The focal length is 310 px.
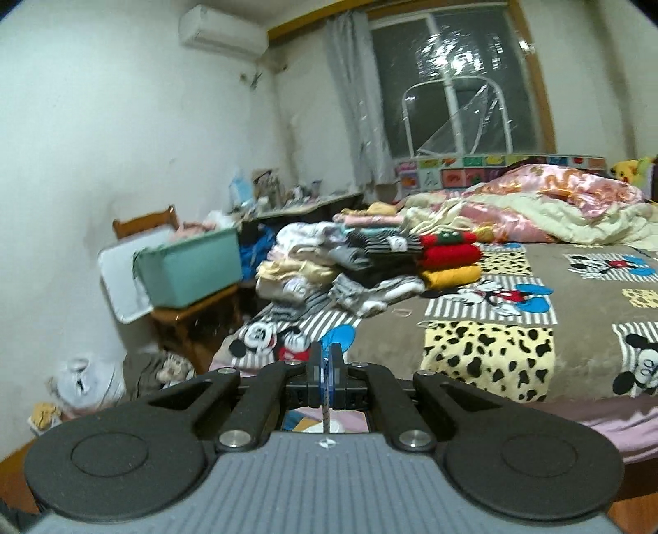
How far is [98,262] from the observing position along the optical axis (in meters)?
1.218

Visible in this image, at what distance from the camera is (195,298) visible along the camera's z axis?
4.442 ft

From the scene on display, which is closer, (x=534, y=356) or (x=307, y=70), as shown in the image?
(x=534, y=356)

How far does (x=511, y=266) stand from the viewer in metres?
0.898

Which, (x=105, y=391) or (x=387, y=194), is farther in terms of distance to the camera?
(x=387, y=194)

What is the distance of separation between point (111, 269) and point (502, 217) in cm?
187.3

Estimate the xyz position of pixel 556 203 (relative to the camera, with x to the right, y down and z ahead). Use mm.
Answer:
(1052, -340, 1064)

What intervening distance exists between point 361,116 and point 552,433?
100.18 inches

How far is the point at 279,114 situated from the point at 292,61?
0.574m

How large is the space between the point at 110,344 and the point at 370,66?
8.668 feet

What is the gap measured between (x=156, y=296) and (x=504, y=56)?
2.872 m

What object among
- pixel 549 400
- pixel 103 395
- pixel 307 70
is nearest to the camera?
pixel 549 400

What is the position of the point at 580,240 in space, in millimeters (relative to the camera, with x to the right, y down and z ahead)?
(1079, -162, 948)

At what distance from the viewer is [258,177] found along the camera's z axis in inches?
86.78

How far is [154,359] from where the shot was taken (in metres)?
1.305

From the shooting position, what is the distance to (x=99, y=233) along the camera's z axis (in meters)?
1.287

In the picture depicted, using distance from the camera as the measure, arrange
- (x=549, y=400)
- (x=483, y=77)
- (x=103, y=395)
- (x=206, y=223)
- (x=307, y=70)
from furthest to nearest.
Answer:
1. (x=307, y=70)
2. (x=483, y=77)
3. (x=206, y=223)
4. (x=103, y=395)
5. (x=549, y=400)

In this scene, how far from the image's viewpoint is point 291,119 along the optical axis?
8.499 feet

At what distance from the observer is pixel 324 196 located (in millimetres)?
2378

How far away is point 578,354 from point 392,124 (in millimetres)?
2249

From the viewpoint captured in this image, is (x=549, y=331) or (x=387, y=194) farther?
(x=387, y=194)

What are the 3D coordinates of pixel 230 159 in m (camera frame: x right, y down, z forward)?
(-0.694, -0.890, 2.088)

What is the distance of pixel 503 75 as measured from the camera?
1.651 meters
